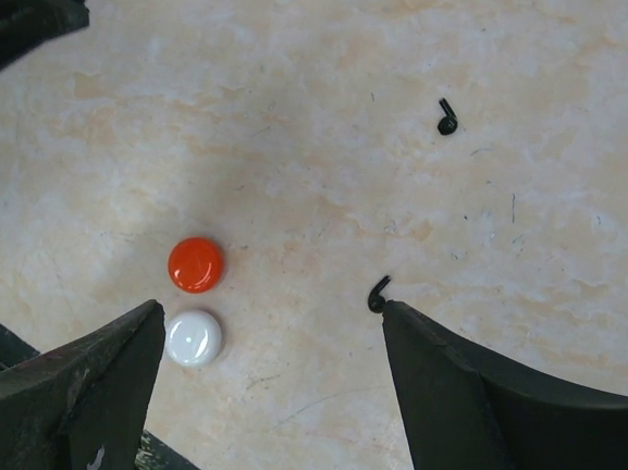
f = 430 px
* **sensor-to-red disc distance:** 36.5 centimeters
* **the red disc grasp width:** 4.8 centimeters
